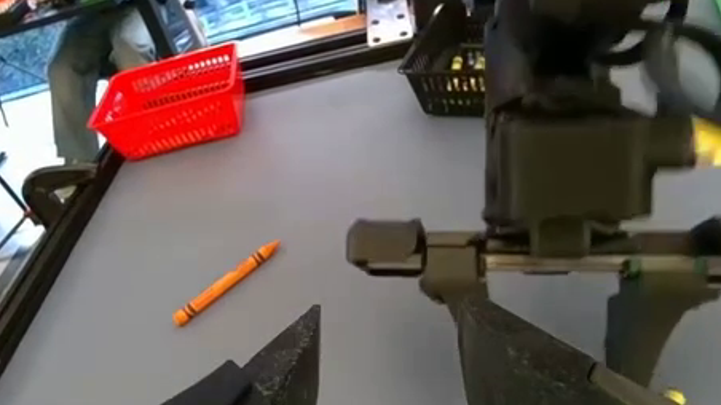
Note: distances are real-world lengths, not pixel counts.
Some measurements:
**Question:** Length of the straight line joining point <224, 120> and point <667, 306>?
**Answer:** 0.422 meters

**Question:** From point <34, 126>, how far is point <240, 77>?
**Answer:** 2.984 meters

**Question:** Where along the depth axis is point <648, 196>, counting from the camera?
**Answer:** 0.175 meters

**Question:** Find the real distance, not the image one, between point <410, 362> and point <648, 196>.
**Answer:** 0.156 meters

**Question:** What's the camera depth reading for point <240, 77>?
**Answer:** 0.570 meters

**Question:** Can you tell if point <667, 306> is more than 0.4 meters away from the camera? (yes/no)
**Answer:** no

